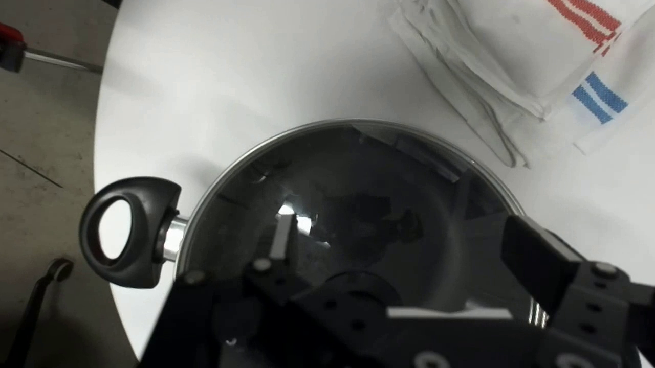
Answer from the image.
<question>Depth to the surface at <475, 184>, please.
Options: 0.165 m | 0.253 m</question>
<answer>0.253 m</answer>
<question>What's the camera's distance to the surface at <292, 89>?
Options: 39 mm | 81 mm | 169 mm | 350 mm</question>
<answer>350 mm</answer>
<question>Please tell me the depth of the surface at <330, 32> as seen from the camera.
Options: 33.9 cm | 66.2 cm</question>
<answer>33.9 cm</answer>
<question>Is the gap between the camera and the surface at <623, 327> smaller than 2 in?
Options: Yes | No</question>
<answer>No</answer>
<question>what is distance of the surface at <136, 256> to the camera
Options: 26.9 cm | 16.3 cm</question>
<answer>26.9 cm</answer>
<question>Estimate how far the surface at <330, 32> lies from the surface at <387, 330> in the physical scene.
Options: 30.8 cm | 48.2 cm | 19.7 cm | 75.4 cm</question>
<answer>30.8 cm</answer>
